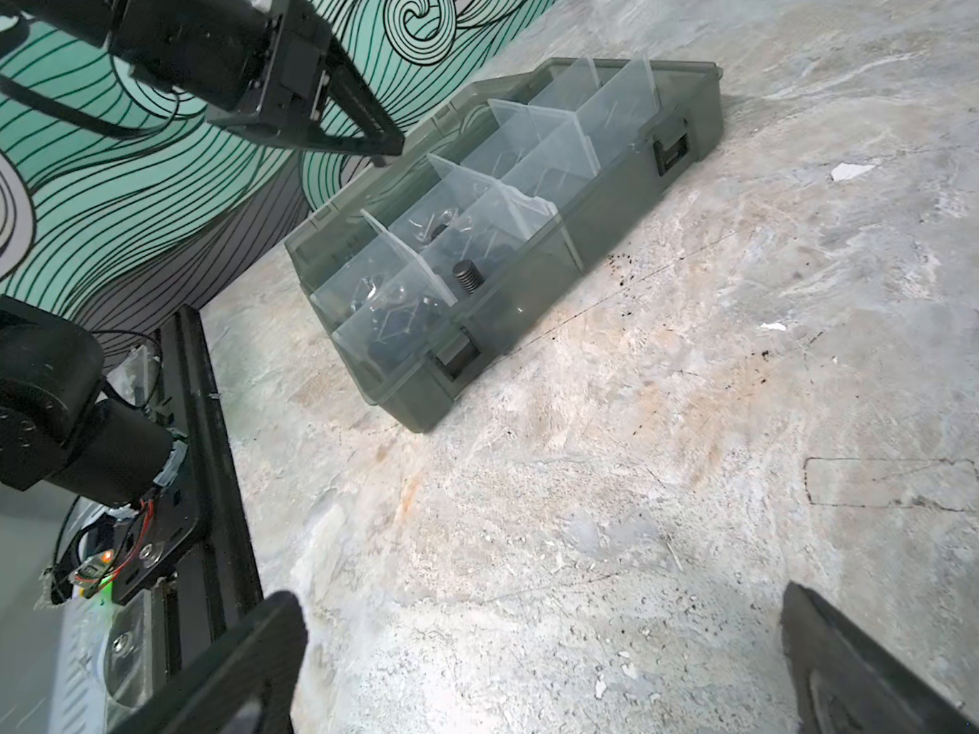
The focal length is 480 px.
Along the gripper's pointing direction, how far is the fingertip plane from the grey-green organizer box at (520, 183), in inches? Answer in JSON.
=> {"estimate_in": 11.1}
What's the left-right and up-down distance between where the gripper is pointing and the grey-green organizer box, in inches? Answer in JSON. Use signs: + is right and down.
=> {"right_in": -0.3, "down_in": -1.1}
